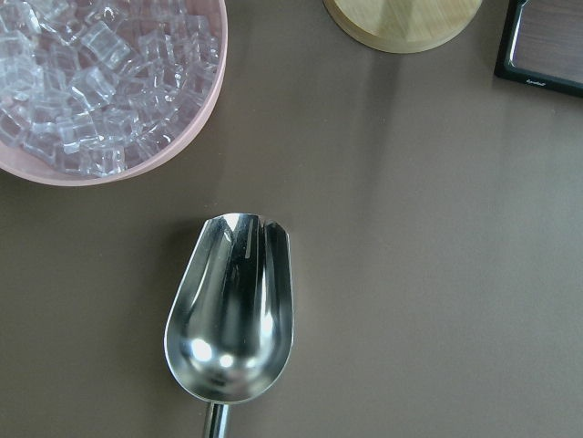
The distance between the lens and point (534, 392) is 0.357 meters.
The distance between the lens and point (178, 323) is 0.326 meters.
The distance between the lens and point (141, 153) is 0.298 meters.
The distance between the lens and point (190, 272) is 0.333 meters.
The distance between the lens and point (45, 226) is 0.366 meters.
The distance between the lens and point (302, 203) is 0.366 meters.
